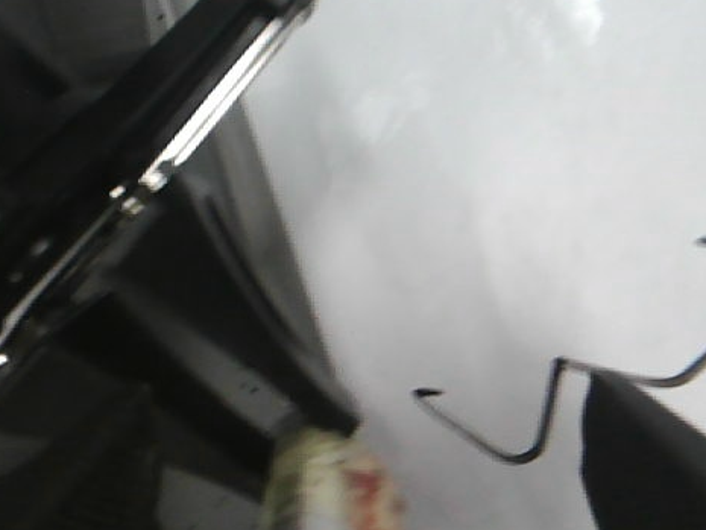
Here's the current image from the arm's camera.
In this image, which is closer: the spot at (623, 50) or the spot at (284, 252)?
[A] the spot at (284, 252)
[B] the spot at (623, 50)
[B] the spot at (623, 50)
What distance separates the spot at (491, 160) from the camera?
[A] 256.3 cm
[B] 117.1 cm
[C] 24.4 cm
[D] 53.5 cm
[C] 24.4 cm
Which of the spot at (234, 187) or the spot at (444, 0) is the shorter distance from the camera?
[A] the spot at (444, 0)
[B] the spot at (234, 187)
[A] the spot at (444, 0)
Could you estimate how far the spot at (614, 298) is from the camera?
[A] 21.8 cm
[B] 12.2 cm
[A] 21.8 cm
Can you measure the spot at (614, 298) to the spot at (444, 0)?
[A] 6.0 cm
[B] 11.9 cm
[B] 11.9 cm
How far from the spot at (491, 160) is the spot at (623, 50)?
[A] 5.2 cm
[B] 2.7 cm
[A] 5.2 cm
